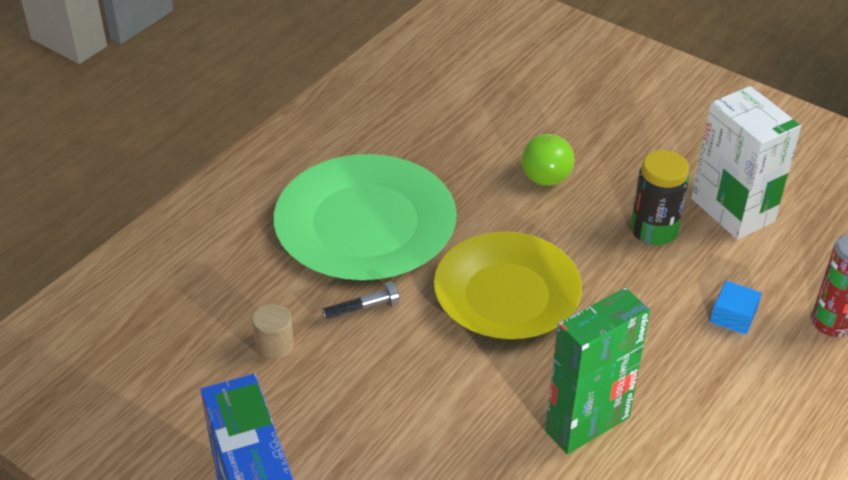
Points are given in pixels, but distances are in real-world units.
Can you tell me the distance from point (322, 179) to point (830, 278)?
2.215 feet

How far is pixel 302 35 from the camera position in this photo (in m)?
3.181

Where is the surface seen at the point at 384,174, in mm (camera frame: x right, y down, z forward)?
(-54, -90, 1753)

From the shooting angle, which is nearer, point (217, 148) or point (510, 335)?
point (510, 335)

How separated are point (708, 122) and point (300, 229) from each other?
1.793 ft

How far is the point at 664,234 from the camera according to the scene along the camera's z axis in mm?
1651

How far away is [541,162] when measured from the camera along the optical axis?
170.9cm

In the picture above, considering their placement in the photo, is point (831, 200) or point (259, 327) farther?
point (831, 200)

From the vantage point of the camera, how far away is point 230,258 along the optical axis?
165.1 centimetres

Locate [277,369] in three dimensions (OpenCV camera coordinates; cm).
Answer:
(-17.4, 15.4, 151.9)

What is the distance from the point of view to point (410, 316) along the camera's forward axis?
1581mm

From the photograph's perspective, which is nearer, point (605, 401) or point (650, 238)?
point (605, 401)

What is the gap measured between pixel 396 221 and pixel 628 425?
16.89 inches

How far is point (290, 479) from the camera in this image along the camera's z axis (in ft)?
3.861

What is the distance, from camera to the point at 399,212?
1.708 meters

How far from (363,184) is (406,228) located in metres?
0.105

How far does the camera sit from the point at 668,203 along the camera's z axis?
1.612 metres
